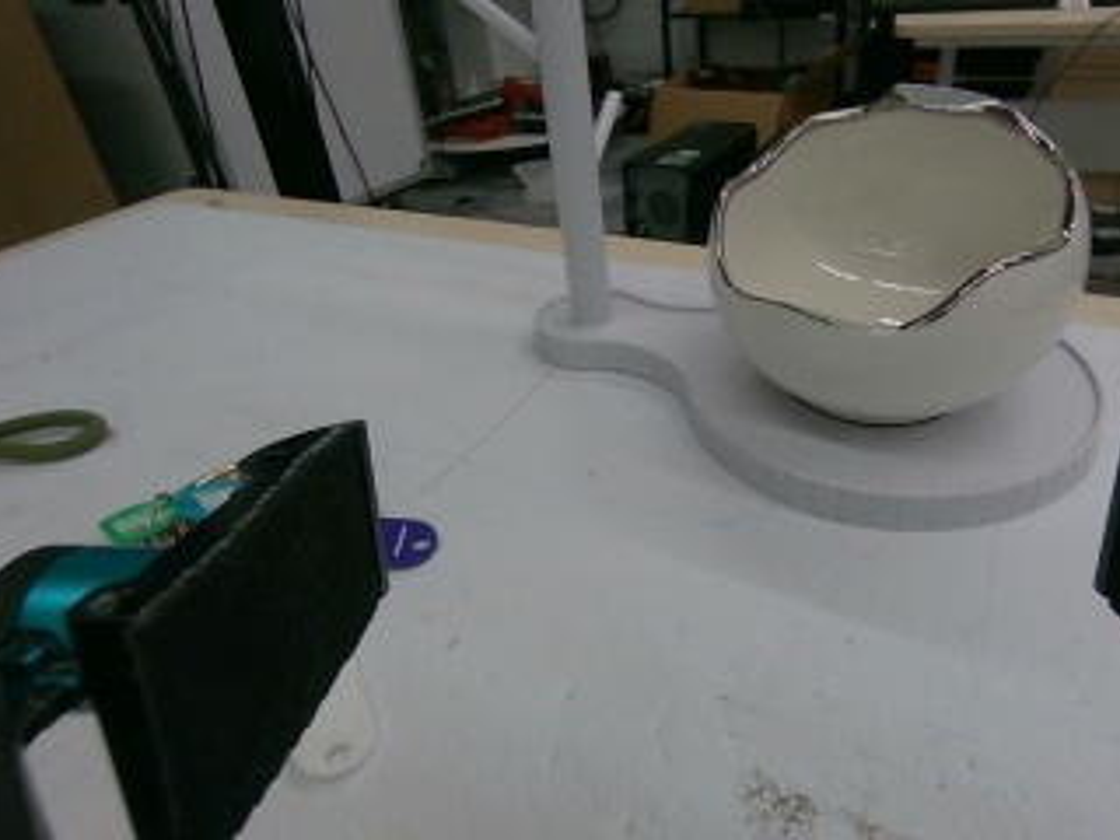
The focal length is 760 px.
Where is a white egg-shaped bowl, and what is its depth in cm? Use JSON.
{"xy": [901, 225], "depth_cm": 32.0}
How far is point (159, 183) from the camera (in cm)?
183.5
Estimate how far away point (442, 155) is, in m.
2.716
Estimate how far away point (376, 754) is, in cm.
20.4
